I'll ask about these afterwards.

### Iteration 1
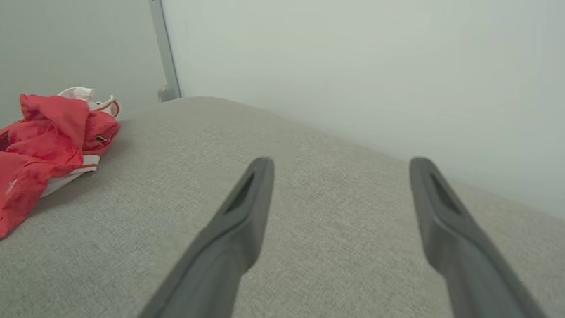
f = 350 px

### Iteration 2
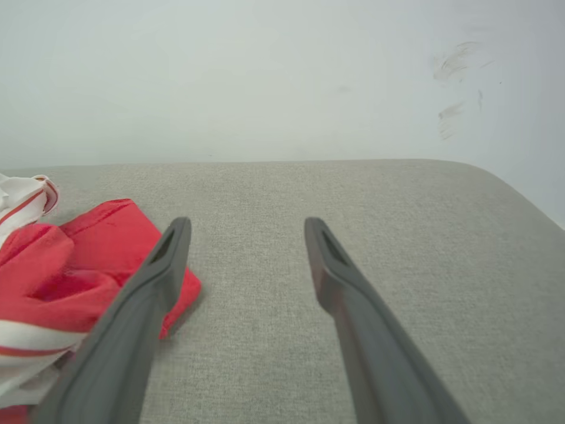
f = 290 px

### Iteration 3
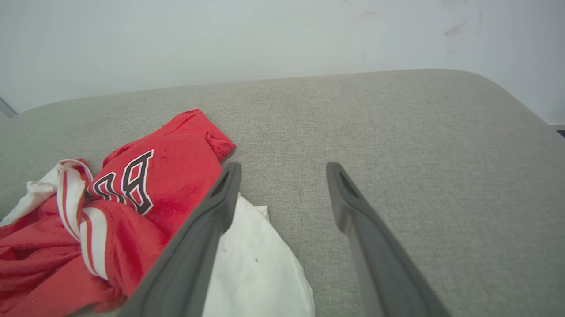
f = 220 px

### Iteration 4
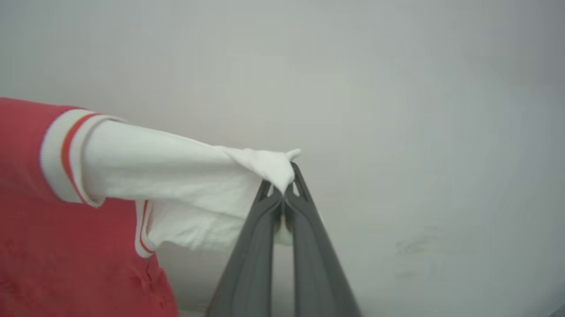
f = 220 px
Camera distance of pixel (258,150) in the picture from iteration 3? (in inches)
10.6 in.
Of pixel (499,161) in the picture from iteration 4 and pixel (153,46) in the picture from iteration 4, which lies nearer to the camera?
Pixel (153,46) in the picture from iteration 4 sits closer.
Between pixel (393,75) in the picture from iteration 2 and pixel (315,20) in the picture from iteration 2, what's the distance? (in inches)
approx 6.7 in
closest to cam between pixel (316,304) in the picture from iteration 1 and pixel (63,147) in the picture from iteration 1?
Closer: pixel (316,304) in the picture from iteration 1
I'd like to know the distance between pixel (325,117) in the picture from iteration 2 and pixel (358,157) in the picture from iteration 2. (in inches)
Best guess: 4.4 in.
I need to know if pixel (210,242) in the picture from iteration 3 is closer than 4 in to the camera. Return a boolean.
True
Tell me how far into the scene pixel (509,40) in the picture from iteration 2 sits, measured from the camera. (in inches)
20.4 in or so.
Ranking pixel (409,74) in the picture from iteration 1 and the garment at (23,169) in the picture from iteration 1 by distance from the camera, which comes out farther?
It would be pixel (409,74) in the picture from iteration 1.
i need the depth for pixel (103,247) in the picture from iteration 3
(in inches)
About 6.3 in.
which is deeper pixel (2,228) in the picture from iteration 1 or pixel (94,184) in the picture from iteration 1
Pixel (94,184) in the picture from iteration 1 sits farther back.
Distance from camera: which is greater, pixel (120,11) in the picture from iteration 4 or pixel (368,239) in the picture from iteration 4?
Pixel (368,239) in the picture from iteration 4 is farther.
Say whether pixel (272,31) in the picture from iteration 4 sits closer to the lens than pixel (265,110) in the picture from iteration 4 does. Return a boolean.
True
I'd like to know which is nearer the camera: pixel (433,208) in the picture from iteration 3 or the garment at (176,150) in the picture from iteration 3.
The nearer one is pixel (433,208) in the picture from iteration 3.
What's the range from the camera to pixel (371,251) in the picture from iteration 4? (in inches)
Around 17.7 in.
